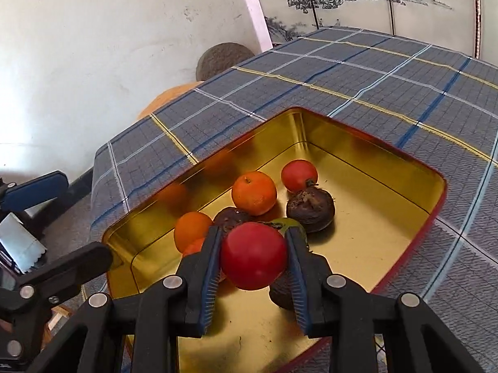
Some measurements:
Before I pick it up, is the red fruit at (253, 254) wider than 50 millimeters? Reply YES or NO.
NO
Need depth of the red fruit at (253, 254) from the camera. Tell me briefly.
102 millimeters from the camera.
